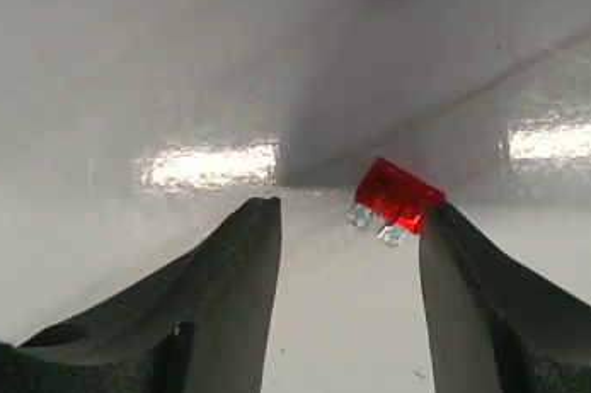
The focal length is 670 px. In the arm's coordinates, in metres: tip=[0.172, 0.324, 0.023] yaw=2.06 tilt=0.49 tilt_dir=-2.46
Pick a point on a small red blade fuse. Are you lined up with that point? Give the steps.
Small red blade fuse: at (394, 198)
Going straight down, the gripper lands at: (343, 192)
Gap right in the picture: about 0.012 m
Gap up in the picture: about 0.001 m
Picture right, in the arm's axes = (cos(yaw), sin(yaw)) = (cos(2.06), sin(2.06)) = (-0.470, 0.883)
Picture up, in the arm's axes = (-sin(yaw), cos(yaw)) = (-0.883, -0.470)
Move = gap right * picture right + gap up * picture up = 0.012 * (-0.470, 0.883) + 0.001 * (-0.883, -0.470) = (-0.007, 0.010) m
Target = tip + move = (0.172, 0.324) + (-0.007, 0.010) = (0.165, 0.334) m
Distance to move = sqrt((-0.007)^2 + 0.010^2) = 0.012 m
Lined up (within 0.02 m)? 0.012 < 0.02, so yes
